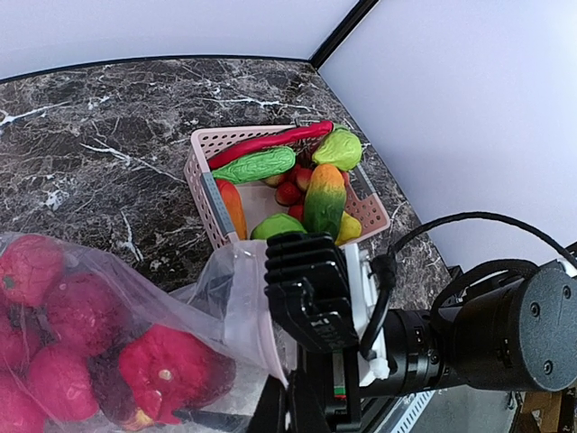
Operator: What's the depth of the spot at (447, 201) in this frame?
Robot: From where the picture was taken, the spot at (447, 201) is about 28.3 inches away.
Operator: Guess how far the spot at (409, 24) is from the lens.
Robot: In this image, the depth of the spot at (409, 24) is roughly 25.3 inches.
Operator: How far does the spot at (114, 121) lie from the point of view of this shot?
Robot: Measured from the camera, the spot at (114, 121) is 16.1 inches away.
